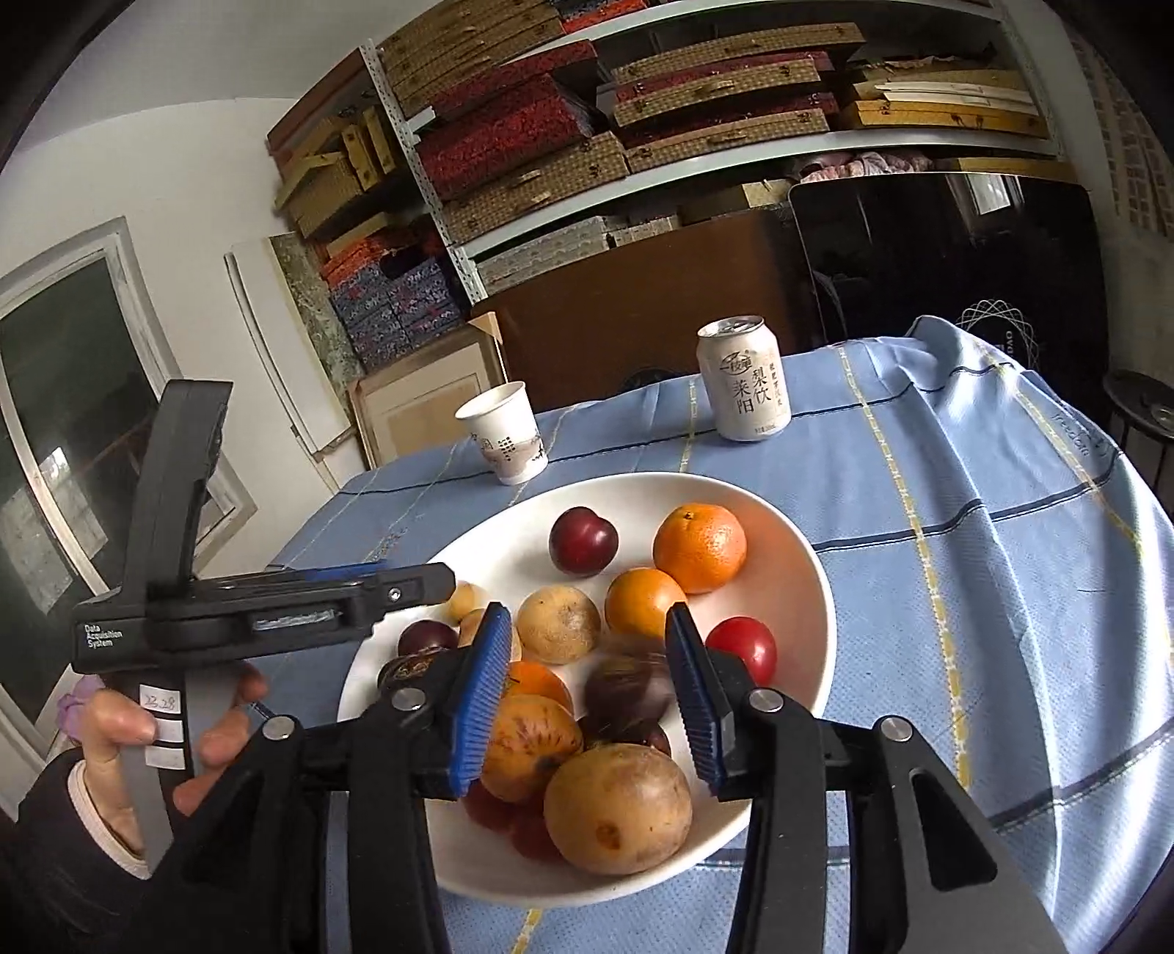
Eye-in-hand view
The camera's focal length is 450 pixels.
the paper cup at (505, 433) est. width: 2.4 inches
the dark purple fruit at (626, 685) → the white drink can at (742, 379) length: 9.4 inches
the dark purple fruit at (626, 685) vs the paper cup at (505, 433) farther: the paper cup
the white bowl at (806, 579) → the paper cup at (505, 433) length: 11.9 inches
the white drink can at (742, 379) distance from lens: 12.3 inches
